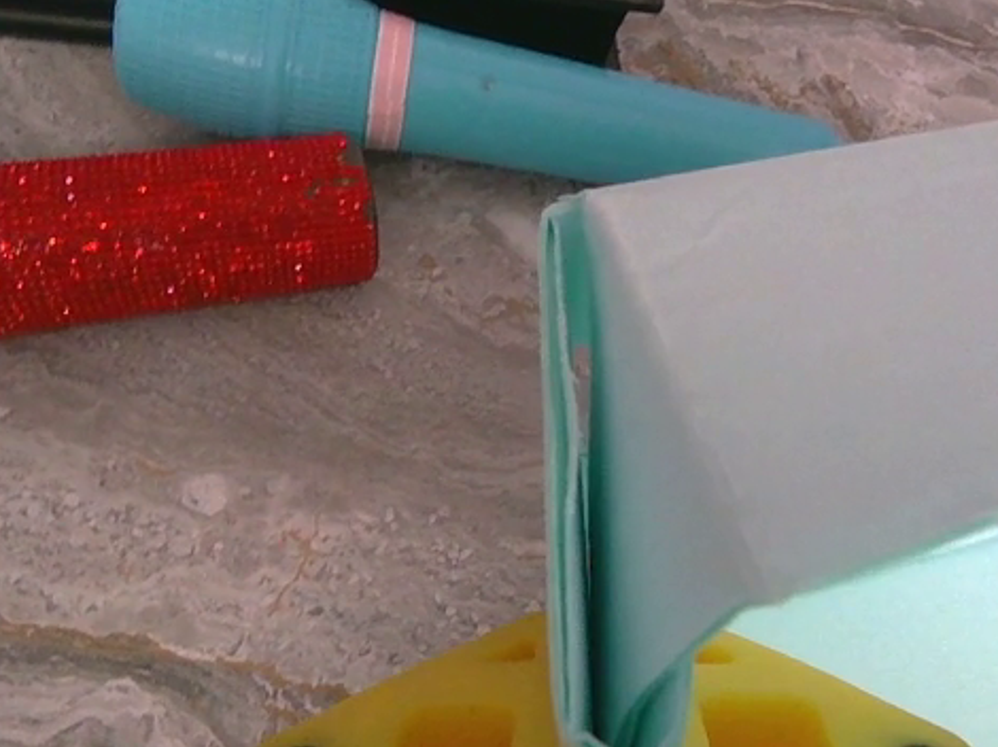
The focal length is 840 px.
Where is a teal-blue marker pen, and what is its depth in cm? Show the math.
Location: (478, 81)
Edges: (114, 34), (831, 130)
Span in pixels = sqrt((831 - 114)**2 + (130 - 34)**2) = 723 px
Real span ~ 20.2 cm
Distance = focal length * real span / span in pixels = 840 * 20.2 / 723 = 23.5 cm
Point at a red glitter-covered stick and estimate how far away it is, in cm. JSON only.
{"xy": [128, 236], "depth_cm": 18.3}
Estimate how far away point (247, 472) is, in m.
0.21
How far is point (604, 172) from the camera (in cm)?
24.7
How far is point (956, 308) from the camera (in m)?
0.07
